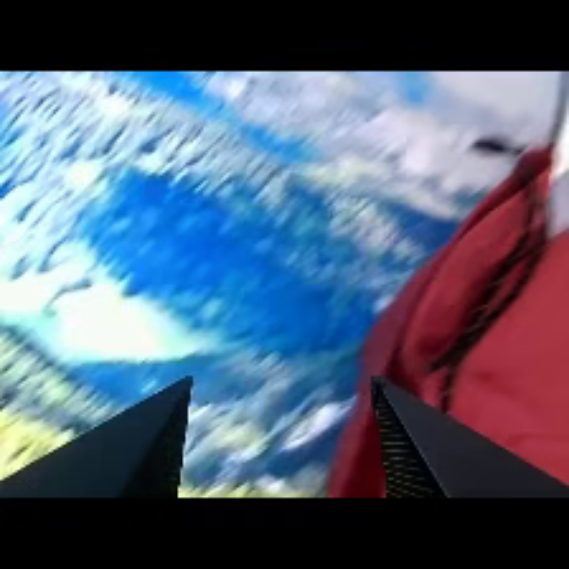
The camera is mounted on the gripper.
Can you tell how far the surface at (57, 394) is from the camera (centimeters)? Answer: It's roughly 31 centimeters from the lens.
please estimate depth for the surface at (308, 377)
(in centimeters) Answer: Roughly 37 centimeters.
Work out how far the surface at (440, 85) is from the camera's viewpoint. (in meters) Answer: That's 0.42 meters.
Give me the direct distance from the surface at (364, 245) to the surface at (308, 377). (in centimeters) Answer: It comes to 9 centimeters.
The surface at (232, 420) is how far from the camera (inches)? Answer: Roughly 14 inches from the viewpoint.
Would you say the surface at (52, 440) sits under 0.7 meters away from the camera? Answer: Yes.
